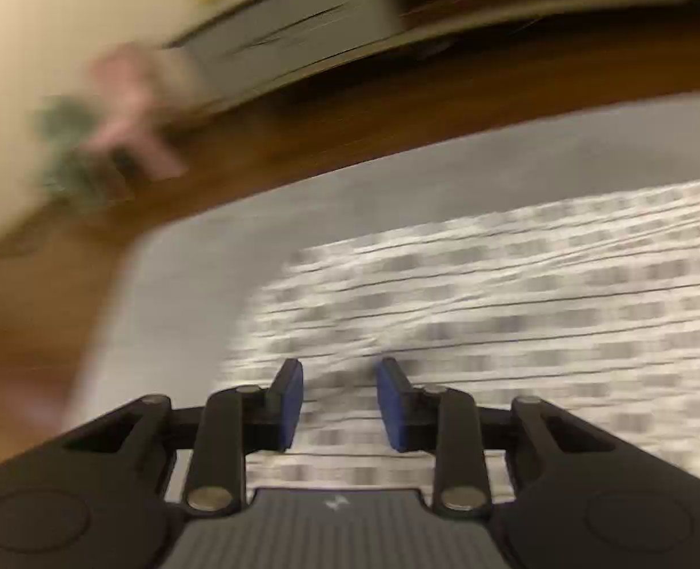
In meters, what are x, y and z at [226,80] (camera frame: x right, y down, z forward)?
(-0.431, -0.710, 1.317)

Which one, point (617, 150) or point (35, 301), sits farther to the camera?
point (35, 301)

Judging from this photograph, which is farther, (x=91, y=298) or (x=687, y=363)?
(x=91, y=298)

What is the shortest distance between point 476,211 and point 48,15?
7.659 ft

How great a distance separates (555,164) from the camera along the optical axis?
7.83 inches

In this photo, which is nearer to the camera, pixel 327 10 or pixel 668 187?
pixel 668 187

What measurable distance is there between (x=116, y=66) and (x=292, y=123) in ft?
3.250

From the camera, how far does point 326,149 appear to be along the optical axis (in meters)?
1.167

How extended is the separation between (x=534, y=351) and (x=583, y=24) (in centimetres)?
141.9

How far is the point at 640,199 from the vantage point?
168mm

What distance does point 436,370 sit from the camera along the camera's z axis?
0.169 m

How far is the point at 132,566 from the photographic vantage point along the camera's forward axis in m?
0.043

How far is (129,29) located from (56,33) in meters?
0.470

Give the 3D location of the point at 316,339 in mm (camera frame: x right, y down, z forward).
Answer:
(-16, 26, 201)

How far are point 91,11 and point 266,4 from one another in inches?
43.02

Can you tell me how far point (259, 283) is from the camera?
0.237m

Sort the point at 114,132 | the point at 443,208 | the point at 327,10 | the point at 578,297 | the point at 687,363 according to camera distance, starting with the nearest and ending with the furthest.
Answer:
the point at 687,363 < the point at 578,297 < the point at 443,208 < the point at 327,10 < the point at 114,132

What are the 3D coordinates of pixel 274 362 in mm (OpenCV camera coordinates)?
(-37, 38, 203)

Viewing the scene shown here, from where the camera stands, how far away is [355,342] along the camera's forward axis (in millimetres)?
192

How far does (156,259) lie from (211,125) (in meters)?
1.514

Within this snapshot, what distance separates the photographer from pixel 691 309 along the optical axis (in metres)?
0.132

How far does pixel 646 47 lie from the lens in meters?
0.868

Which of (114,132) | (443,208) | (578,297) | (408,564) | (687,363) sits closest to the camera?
(408,564)
